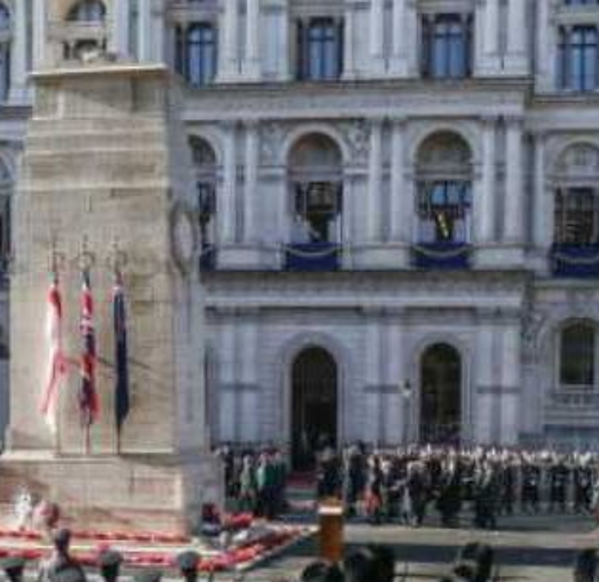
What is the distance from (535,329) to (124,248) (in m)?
21.1

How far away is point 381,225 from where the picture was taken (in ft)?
138

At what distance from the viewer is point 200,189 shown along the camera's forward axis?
44.0 m

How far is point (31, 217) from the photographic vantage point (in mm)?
24624

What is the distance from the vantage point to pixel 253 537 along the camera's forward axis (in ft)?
78.4

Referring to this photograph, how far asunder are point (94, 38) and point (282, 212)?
10478 mm

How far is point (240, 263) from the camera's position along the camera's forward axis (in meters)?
42.7

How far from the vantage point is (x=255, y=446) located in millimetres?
39680

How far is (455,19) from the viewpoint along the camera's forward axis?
42.8 meters

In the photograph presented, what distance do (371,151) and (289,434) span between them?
395 inches

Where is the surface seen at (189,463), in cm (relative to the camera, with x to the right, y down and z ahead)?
(-215, 335, 2401)

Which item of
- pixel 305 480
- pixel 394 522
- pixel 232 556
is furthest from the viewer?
pixel 305 480

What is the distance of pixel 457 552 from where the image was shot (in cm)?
2369

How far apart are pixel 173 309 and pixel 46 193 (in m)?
3.42

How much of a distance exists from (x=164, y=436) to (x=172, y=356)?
60.6 inches

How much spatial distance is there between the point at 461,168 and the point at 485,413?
8510 mm

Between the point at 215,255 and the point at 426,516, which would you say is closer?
the point at 426,516

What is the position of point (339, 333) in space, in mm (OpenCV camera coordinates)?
(1355, 1455, 41815)

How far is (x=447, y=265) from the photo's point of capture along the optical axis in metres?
41.0

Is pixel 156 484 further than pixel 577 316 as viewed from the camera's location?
No

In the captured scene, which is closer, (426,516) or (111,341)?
(111,341)

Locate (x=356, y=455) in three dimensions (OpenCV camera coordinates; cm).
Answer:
(145, 420, 3127)

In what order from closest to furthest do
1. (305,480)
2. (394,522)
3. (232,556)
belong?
1. (232,556)
2. (394,522)
3. (305,480)
